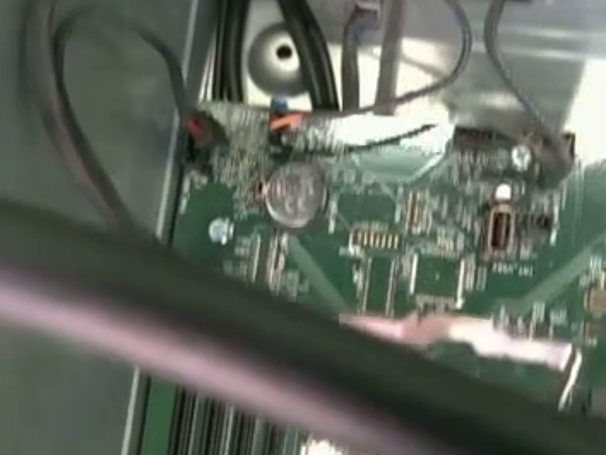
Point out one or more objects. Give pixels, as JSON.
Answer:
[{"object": "thick black cable", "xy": [290, 353]}]

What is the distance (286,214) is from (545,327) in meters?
0.090

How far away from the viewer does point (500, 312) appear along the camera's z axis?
0.696ft

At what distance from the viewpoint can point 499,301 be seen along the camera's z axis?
213mm

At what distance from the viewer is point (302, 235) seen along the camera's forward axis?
0.735ft

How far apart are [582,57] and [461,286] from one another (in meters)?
0.094

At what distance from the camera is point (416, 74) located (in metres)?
0.242

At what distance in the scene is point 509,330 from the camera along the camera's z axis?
0.692 feet

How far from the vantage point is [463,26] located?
0.204m

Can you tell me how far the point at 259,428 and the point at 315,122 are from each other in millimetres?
102

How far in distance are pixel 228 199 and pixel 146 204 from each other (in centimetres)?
3.0

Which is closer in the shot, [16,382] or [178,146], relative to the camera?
[16,382]

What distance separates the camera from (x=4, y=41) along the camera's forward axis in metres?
0.130

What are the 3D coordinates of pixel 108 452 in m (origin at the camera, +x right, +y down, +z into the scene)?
(-0.058, 0.068, 0.202)

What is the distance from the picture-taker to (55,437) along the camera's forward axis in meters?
0.168

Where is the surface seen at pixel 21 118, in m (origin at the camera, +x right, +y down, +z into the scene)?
(-0.056, -0.022, 0.138)

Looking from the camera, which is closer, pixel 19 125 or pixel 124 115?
pixel 19 125
